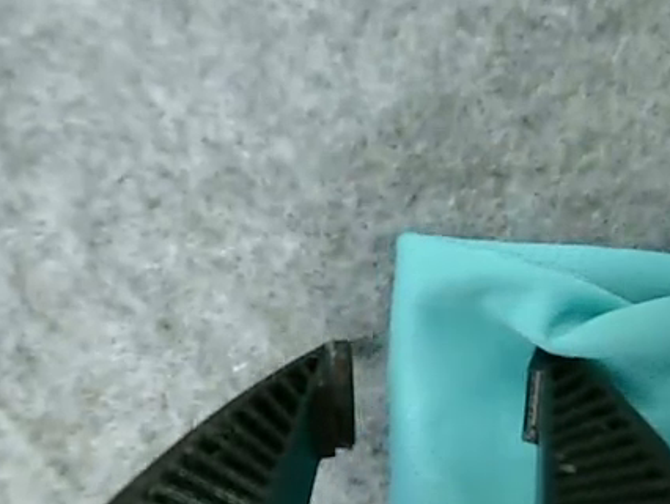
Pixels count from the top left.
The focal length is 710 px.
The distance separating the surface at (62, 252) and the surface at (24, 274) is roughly 0.8 cm.
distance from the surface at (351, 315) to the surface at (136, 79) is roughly 5.1 cm
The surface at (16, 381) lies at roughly 13.0 cm from the camera.
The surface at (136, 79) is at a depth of 11.3 cm.
